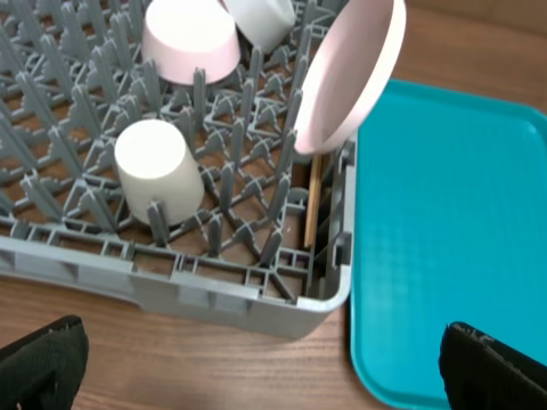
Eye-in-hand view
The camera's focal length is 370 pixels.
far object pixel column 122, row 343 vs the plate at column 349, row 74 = plate at column 349, row 74
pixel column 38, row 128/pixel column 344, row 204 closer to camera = pixel column 344, row 204
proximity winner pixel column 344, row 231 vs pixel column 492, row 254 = pixel column 344, row 231
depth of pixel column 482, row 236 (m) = 0.45
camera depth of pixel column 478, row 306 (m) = 0.40
